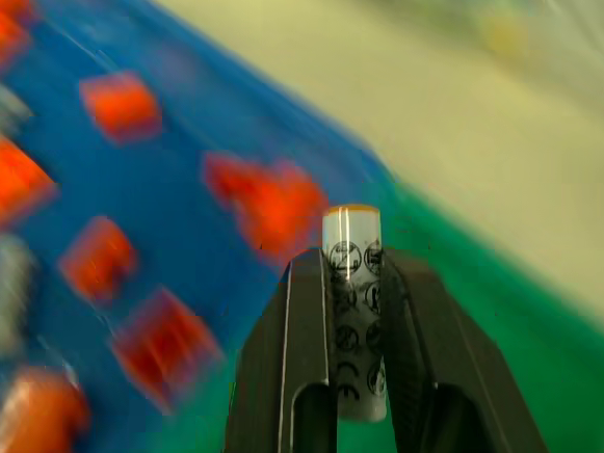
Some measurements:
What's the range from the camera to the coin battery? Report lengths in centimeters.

no coin battery visible

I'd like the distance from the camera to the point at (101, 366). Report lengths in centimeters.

roughly 17.1 cm

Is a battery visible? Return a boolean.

true

